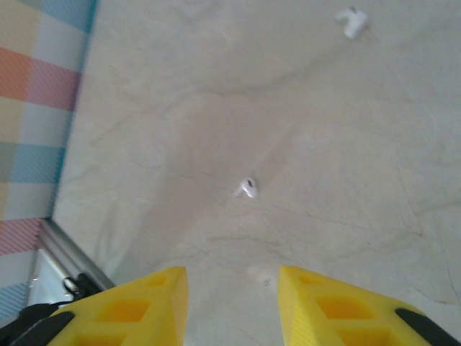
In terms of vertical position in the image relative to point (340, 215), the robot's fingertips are further down.
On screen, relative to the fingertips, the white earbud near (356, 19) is higher.
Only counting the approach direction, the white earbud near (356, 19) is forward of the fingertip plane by 9.1 in.
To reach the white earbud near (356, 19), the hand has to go right.
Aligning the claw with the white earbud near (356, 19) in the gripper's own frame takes 4.7 in to the right and 3.4 in up.
